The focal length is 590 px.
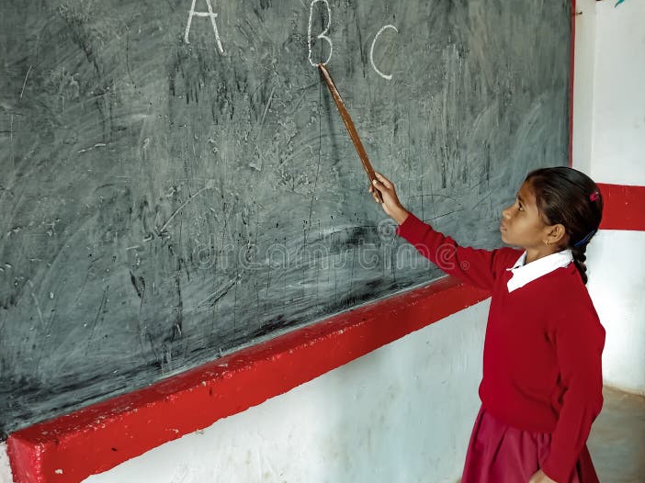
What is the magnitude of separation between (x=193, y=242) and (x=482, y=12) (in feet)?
5.21

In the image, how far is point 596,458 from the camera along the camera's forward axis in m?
2.79

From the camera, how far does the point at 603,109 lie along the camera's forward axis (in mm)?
3336

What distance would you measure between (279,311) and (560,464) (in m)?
0.78

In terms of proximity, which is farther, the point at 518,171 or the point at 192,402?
the point at 518,171

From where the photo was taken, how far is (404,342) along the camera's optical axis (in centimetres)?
214

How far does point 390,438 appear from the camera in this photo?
213cm

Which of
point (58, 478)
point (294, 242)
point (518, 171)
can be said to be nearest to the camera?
point (58, 478)

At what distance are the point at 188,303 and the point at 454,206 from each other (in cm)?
125

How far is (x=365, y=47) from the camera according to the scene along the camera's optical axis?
5.90ft

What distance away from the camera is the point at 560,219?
1.44 m

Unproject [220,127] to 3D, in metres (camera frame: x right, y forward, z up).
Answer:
(-0.24, 1.41, 0.27)

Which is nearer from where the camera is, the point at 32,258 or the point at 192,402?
the point at 32,258

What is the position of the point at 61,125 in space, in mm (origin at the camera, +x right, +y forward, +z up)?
(-492, 1126, 219)

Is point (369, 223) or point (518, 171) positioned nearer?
point (369, 223)

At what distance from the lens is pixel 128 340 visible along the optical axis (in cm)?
129

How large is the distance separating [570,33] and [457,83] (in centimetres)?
115

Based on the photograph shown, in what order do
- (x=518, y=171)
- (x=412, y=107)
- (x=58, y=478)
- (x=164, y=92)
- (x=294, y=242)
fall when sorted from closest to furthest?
(x=58, y=478), (x=164, y=92), (x=294, y=242), (x=412, y=107), (x=518, y=171)

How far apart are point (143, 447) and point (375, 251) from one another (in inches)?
38.8

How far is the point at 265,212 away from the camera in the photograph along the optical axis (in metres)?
1.55

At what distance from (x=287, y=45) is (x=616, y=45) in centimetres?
248

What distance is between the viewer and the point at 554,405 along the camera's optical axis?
1452 millimetres

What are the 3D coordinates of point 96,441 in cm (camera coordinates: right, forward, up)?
(-44, 116, -39)
